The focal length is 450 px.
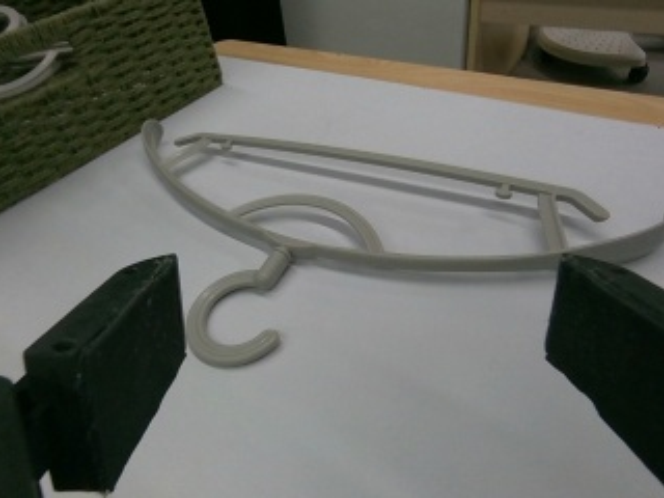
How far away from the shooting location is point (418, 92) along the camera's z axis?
1.438ft

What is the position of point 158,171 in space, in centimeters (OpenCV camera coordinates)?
(-14.9, -6.7, 38.6)

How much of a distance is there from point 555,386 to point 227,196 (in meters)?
0.26

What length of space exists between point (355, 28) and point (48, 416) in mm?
1712

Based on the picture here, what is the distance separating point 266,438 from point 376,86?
368 mm

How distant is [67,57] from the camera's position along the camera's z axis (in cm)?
37.9

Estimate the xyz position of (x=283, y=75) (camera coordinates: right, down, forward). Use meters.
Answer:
(-0.055, -0.198, 0.512)

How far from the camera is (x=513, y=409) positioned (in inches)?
7.94

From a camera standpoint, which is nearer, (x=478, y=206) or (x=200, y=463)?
(x=200, y=463)

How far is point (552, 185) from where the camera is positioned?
0.942ft

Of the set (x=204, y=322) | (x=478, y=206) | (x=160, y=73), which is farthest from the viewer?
(x=160, y=73)

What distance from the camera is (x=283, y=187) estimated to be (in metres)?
0.35

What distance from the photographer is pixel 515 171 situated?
32.8 cm

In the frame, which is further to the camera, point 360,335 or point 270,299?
point 270,299

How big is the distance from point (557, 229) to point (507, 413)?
4.74 inches

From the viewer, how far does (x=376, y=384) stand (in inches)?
8.63

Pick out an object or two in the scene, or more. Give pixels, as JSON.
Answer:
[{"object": "hanger", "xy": [384, 218]}]

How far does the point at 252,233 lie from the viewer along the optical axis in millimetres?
304
